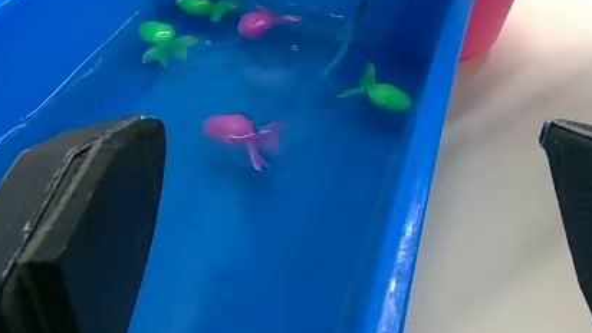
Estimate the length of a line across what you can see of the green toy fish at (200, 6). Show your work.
True size ≈ 3.2 cm
Edge pixels: (176, 3), (229, 11)
Size in pixels = √((229 − 176)² + (11 − 3)²) = 54 px
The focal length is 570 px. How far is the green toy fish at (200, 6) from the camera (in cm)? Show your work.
Depth = focal length × true size ÷ size in pixels = 570 × 3.2 ÷ 54 = 33.8 cm
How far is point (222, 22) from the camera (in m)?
0.340
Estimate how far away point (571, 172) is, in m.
0.090
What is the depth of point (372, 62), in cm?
31.9
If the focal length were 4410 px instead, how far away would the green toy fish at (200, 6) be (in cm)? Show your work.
Depth = focal length × true size ÷ size in pixels = 4410 × 3.2 ÷ 54 = 261.3 cm
